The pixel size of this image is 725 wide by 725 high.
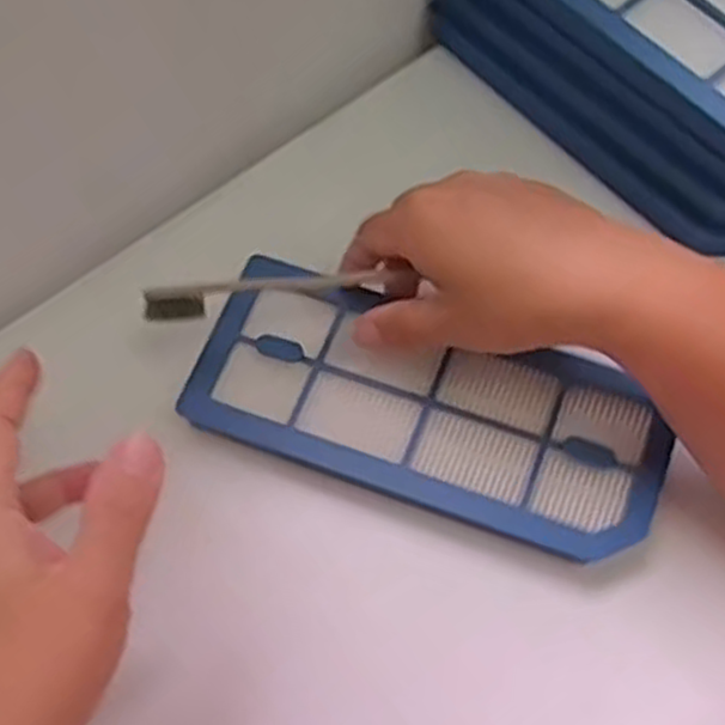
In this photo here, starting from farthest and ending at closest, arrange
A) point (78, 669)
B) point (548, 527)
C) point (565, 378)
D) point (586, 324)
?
point (565, 378) → point (548, 527) → point (586, 324) → point (78, 669)

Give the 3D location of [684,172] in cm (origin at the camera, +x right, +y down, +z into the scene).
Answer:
(14.6, -8.4, 41.1)

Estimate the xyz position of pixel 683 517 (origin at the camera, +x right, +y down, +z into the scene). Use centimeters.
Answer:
(13.9, 6.7, 37.6)

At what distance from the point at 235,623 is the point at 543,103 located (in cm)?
29.4

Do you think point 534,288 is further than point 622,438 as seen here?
No

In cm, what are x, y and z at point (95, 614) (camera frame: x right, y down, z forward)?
(-7.8, 7.3, 24.9)

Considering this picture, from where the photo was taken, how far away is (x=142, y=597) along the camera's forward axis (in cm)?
36.5

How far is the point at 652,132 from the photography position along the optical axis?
0.414m

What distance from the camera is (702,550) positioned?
36.9cm

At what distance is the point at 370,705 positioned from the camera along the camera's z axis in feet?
1.214

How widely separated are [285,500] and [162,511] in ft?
0.175

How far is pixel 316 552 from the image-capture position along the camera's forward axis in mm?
383

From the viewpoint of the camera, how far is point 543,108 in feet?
1.506

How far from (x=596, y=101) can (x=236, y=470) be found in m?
0.240

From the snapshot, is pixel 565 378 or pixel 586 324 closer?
pixel 586 324

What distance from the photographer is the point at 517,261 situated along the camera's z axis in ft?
1.074

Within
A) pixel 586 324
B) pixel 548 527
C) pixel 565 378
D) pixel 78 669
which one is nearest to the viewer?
pixel 78 669

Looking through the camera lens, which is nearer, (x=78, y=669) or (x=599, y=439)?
(x=78, y=669)

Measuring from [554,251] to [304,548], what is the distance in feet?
0.544

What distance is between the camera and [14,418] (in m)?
0.285

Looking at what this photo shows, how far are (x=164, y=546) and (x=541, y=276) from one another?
19.2 centimetres

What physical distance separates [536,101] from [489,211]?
153 millimetres

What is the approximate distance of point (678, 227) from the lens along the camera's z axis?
42.8 centimetres
